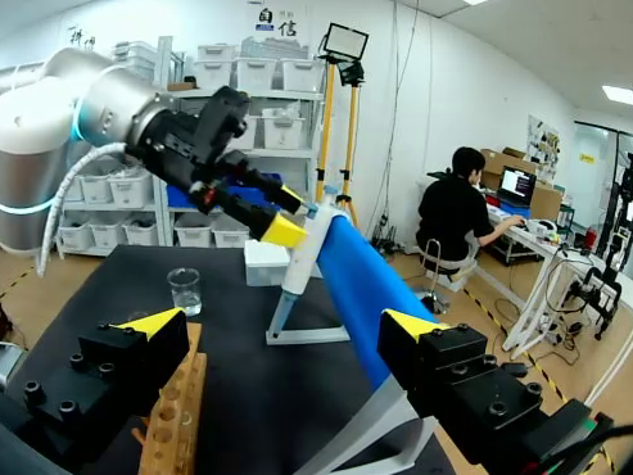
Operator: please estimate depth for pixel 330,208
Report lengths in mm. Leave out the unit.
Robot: 320
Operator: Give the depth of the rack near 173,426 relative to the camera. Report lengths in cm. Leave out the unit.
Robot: 20.6
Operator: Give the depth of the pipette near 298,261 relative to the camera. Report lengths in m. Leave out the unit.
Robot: 0.337
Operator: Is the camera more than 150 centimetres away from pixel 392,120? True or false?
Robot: true
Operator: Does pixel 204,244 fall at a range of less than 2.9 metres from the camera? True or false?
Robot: true
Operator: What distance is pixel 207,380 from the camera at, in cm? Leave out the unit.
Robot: 36.3
